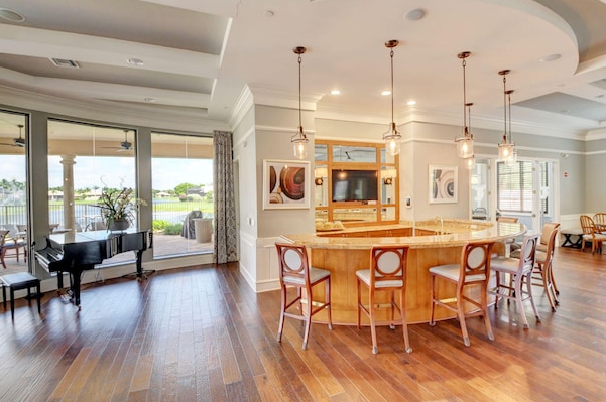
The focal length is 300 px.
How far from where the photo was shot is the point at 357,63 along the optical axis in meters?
3.86

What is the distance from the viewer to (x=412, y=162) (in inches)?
241

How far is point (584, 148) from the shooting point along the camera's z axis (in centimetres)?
850

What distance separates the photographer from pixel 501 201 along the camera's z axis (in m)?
8.54

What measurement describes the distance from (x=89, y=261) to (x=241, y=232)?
8.17ft

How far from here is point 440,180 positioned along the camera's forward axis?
20.8ft

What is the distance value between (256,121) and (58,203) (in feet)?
12.2

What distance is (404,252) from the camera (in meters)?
2.91

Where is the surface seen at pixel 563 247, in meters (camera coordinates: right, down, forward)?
(6.84, 1.22, 7.95)

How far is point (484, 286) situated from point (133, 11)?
14.8 ft

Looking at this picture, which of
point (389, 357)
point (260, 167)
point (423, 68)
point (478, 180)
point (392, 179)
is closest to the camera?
point (389, 357)

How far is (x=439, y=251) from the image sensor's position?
11.6ft

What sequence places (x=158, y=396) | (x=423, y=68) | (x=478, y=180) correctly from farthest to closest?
(x=478, y=180) > (x=423, y=68) > (x=158, y=396)

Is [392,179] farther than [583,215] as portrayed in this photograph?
No

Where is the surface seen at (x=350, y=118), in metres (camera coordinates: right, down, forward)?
(0.92, -1.61, 5.94)

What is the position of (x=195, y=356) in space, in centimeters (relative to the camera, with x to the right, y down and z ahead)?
(-102, 147, 287)

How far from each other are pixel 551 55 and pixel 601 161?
6799 millimetres

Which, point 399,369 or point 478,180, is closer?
point 399,369

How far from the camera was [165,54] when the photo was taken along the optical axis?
367cm

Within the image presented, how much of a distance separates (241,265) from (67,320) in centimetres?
273

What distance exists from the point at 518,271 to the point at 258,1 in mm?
3846

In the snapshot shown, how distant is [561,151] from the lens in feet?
26.4

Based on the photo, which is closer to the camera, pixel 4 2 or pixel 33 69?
pixel 4 2
